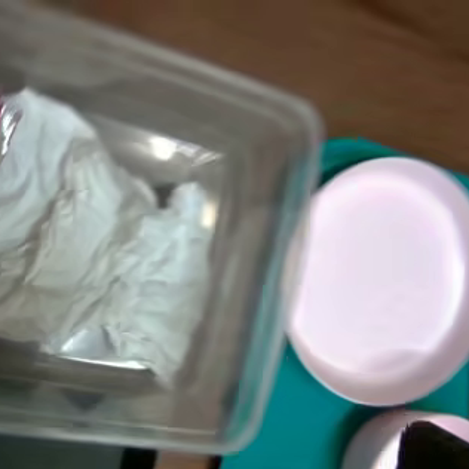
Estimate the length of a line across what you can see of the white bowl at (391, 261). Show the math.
Actual size: about 18.9 cm
Opposite edges: (389, 158), (389, 404)
Size in pixels = 404 - 158 = 246 px
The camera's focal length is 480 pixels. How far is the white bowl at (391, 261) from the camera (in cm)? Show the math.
Depth = focal length * actual size / size in pixels = 480 * 18.9 / 246 = 36.9 cm
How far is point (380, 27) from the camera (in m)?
0.365
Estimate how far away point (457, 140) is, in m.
0.392
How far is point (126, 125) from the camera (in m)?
0.315
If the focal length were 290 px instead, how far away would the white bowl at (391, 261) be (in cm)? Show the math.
Depth = focal length * actual size / size in pixels = 290 * 18.9 / 246 = 22.3 cm
